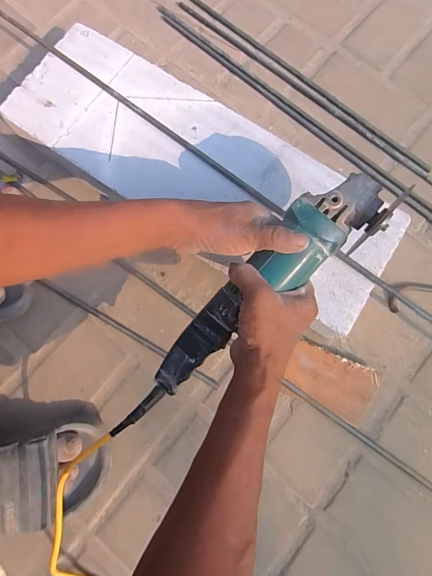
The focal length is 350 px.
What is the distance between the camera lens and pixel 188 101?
1.675 ft

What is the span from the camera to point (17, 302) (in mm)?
499

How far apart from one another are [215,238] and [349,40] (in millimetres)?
538

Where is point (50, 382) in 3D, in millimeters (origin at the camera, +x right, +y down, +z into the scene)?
(-239, 133, 514)

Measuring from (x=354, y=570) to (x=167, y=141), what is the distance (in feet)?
2.058

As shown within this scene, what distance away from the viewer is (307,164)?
50.4 centimetres

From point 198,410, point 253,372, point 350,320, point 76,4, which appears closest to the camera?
point 253,372

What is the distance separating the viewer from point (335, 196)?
1.136ft

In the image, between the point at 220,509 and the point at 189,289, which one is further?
the point at 189,289

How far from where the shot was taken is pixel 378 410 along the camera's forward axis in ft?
1.722

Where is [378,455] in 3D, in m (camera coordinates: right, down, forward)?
(0.222, 0.224, 0.515)

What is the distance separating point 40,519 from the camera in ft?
1.478

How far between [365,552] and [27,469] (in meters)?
0.444

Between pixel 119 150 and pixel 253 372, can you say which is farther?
pixel 119 150

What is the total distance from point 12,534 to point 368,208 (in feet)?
1.768

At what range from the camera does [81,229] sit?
32.0cm

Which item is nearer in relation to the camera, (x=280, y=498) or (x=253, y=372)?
(x=253, y=372)

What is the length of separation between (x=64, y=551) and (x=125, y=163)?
0.521m

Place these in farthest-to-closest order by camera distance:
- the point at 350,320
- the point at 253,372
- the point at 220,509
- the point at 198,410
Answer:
the point at 198,410
the point at 350,320
the point at 253,372
the point at 220,509

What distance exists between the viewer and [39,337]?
52.2 centimetres

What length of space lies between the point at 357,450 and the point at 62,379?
42.5cm

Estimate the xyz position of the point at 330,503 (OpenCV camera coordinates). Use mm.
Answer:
(152, 286, 510)

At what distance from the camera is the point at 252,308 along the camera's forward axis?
0.330m
